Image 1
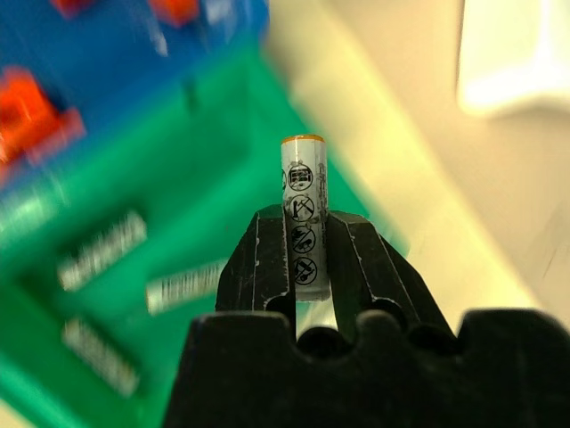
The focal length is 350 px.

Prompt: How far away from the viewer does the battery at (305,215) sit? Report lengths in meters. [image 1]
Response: Roughly 0.103 m

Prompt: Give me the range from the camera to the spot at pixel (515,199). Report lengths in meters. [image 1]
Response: Roughly 0.284 m

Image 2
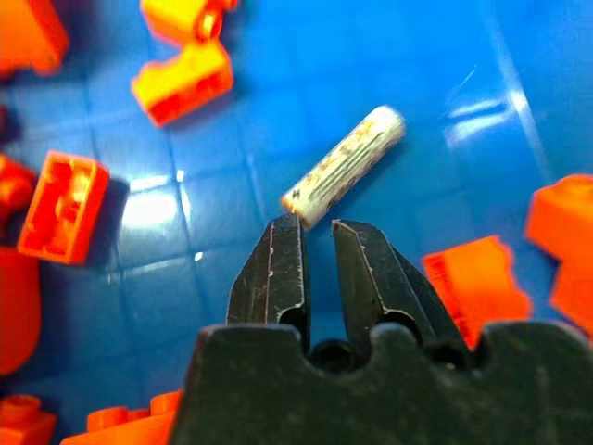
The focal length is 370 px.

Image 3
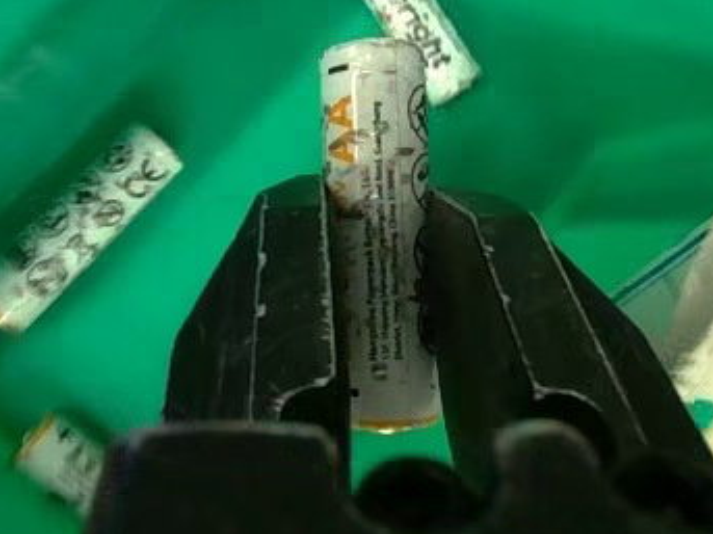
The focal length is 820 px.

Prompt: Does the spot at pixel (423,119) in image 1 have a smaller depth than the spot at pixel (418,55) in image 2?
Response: No

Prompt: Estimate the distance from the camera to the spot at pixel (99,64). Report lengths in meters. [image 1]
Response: Roughly 0.188 m

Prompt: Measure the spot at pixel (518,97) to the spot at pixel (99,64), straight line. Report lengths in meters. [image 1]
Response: Roughly 0.251 m

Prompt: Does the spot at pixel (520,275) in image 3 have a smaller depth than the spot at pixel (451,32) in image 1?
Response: Yes

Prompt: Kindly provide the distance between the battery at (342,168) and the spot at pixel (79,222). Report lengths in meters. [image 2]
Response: Roughly 0.080 m

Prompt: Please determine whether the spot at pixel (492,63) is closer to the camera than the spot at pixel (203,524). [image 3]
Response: No

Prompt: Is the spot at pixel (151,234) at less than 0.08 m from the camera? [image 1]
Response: No

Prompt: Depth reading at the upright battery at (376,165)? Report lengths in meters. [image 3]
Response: Roughly 0.098 m

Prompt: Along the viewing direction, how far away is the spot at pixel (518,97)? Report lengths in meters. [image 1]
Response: Roughly 0.220 m

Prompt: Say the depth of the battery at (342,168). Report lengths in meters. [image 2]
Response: Roughly 0.114 m

